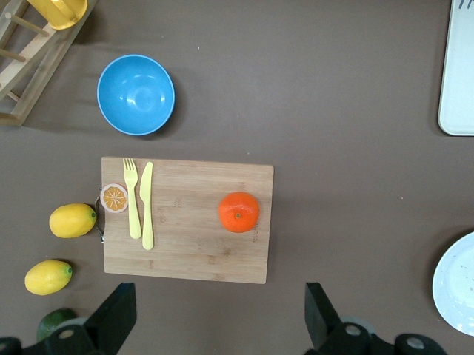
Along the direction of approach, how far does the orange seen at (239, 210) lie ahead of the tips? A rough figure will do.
Roughly 33 centimetres.
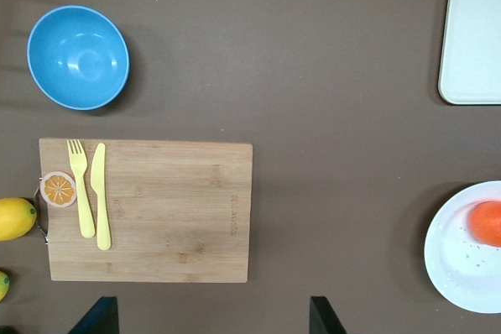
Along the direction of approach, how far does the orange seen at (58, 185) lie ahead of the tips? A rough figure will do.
Roughly 34 centimetres.
